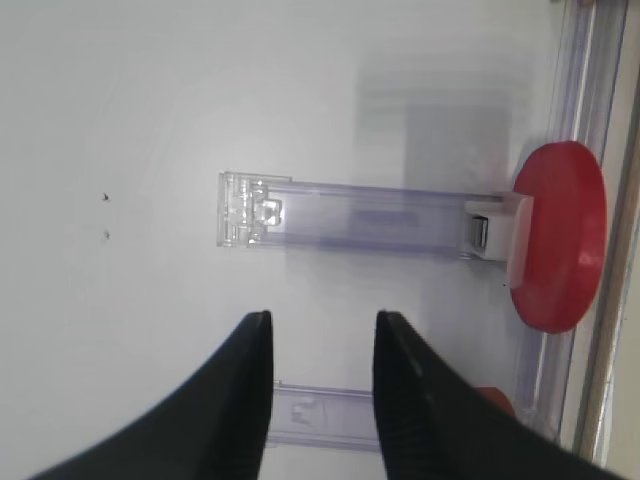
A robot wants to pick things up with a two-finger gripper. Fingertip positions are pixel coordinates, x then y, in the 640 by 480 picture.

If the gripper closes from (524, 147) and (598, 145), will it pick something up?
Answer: Yes

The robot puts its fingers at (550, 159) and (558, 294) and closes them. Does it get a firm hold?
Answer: No

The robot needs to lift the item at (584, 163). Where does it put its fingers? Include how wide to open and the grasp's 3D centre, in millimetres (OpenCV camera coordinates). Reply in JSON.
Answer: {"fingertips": [[459, 233], [620, 242]], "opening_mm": 65, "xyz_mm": [90, 8, 203]}

